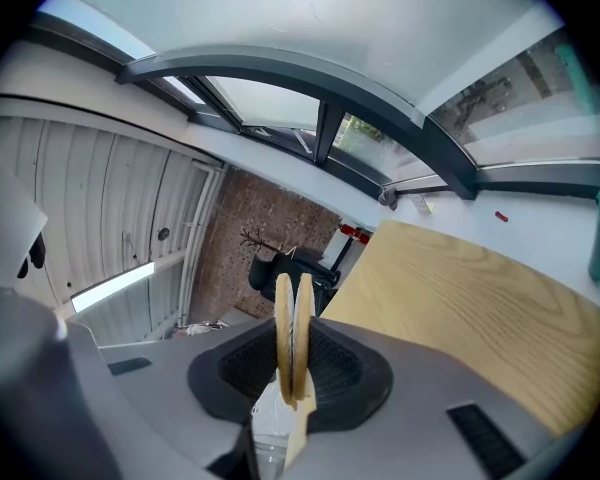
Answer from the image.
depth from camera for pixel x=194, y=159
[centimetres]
195.4
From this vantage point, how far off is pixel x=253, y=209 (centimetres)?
255.3
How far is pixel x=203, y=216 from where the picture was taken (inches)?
93.1
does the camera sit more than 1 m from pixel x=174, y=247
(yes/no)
yes
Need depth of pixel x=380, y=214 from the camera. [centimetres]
122.0
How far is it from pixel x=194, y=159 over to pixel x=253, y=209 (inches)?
50.7
